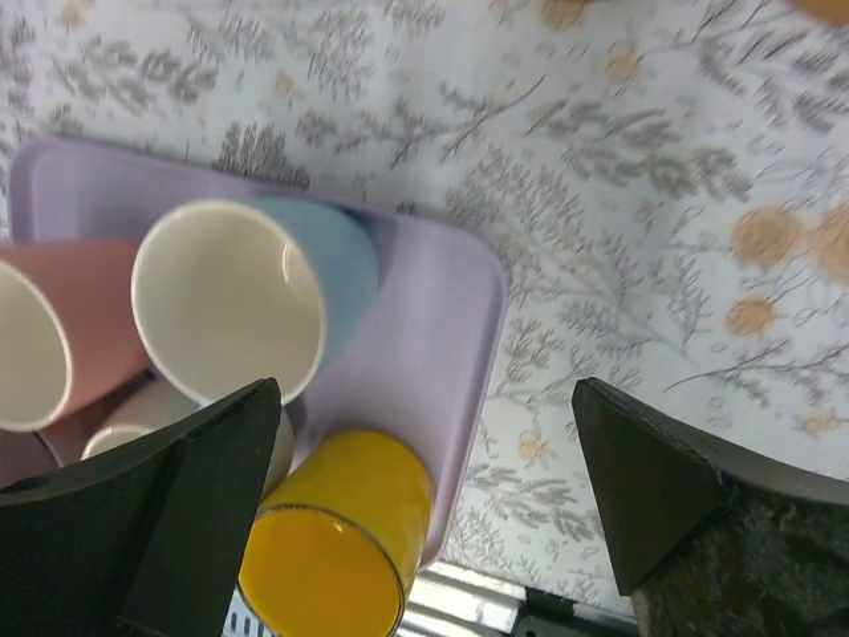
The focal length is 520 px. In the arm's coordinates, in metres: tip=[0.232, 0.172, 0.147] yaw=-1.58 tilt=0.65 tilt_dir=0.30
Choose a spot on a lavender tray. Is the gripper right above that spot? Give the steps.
Lavender tray: pixel (411, 377)
Going straight down, the gripper lands at: (485, 296)
Error right in the image ≈ -0.042 m
Error up in the image ≈ -0.049 m
Image right, in the arm's axes = (cos(yaw), sin(yaw)) = (cos(-1.58), sin(-1.58)) = (-0.009, -1.000)
Image up, in the arm's axes = (-sin(yaw), cos(yaw)) = (1.000, -0.009)
Move = error right · image right + error up · image up = -0.042 · (-0.009, -1.000) + (-0.049) · (1.000, -0.009) = (-0.049, 0.042) m
New position = tip + move = (0.232, 0.172) + (-0.049, 0.042) = (0.183, 0.214) m
Length of the move = √((-0.049)² + 0.042²) = 0.065 m
Lined up (within 0.02 m)? 0.065 ≥ 0.02, so no
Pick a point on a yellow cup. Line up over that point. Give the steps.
Yellow cup: pixel (334, 547)
Going straight down, the gripper lands at: (485, 296)
Error right in the image ≈ -0.073 m
Error up in the image ≈ -0.133 m
Image right, in the arm's axes = (cos(yaw), sin(yaw)) = (cos(-1.58), sin(-1.58)) = (-0.009, -1.000)
Image up, in the arm's axes = (-sin(yaw), cos(yaw)) = (1.000, -0.009)
Move = error right · image right + error up · image up = -0.073 · (-0.009, -1.000) + (-0.133) · (1.000, -0.009) = (-0.132, 0.074) m
New position = tip + move = (0.232, 0.172) + (-0.132, 0.074) = (0.100, 0.246) m
Length of the move = √((-0.132)² + 0.074²) = 0.151 m
Lined up already (within 0.02 m)? 0.151 ≥ 0.02, so no
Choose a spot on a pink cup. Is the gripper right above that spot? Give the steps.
Pink cup: pixel (72, 348)
Going straight down, the gripper lands at: (485, 296)
Error right in the image ≈ -0.162 m
Error up in the image ≈ -0.009 m
Image right, in the arm's axes = (cos(yaw), sin(yaw)) = (cos(-1.58), sin(-1.58)) = (-0.009, -1.000)
Image up, in the arm's axes = (-sin(yaw), cos(yaw)) = (1.000, -0.009)
Move = error right · image right + error up · image up = -0.162 · (-0.009, -1.000) + (-0.009) · (1.000, -0.009) = (-0.008, 0.162) m
New position = tip + move = (0.232, 0.172) + (-0.008, 0.162) = (0.224, 0.334) m
Length of the move = √((-0.008)² + 0.162²) = 0.162 m
Lined up (within 0.02 m)? 0.162 ≥ 0.02, so no
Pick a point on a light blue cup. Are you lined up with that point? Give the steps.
Light blue cup: pixel (258, 288)
Going straight down, the gripper lands at: (485, 296)
Error right in the image ≈ -0.112 m
Error up in the image ≈ 0.006 m
Image right, in the arm's axes = (cos(yaw), sin(yaw)) = (cos(-1.58), sin(-1.58)) = (-0.009, -1.000)
Image up, in the arm's axes = (-sin(yaw), cos(yaw)) = (1.000, -0.009)
Move = error right · image right + error up · image up = -0.112 · (-0.009, -1.000) + 0.006 · (1.000, -0.009) = (0.007, 0.112) m
New position = tip + move = (0.232, 0.172) + (0.007, 0.112) = (0.239, 0.284) m
Length of the move = √(0.007² + 0.112²) = 0.112 m
Lined up (within 0.02 m)? 0.112 ≥ 0.02, so no
